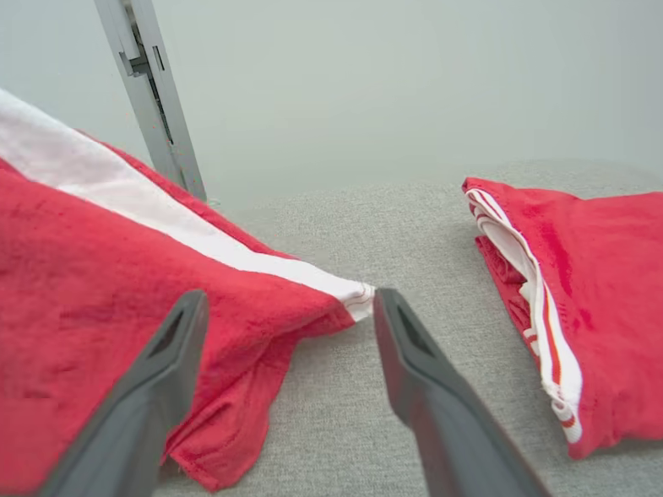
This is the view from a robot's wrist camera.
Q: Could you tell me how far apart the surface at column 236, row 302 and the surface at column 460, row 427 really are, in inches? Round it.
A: 5 in
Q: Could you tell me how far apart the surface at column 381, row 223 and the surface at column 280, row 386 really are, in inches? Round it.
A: 7 in
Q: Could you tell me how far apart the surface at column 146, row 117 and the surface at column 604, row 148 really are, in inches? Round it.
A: 31 in
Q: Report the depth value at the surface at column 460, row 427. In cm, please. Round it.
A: 7 cm
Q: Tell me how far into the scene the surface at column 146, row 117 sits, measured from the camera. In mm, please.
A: 669 mm
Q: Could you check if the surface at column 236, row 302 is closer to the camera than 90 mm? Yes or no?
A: no
